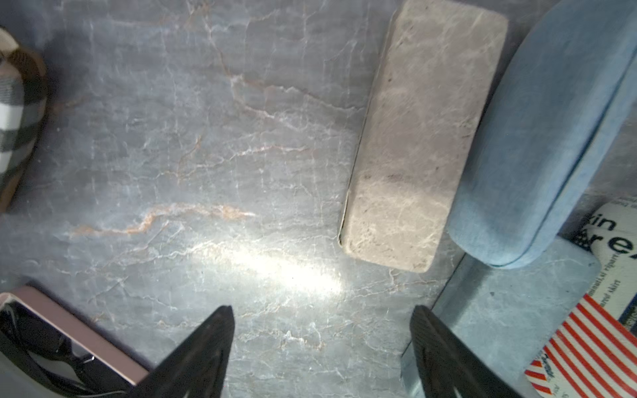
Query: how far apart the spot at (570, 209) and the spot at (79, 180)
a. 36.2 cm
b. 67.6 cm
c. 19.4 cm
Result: a
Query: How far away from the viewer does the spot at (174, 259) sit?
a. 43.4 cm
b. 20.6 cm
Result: b
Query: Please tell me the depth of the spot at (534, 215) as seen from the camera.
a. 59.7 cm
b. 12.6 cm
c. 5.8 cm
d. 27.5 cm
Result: b
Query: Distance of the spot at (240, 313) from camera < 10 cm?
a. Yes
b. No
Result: b
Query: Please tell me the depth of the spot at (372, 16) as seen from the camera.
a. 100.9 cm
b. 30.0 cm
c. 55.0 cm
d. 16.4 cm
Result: d
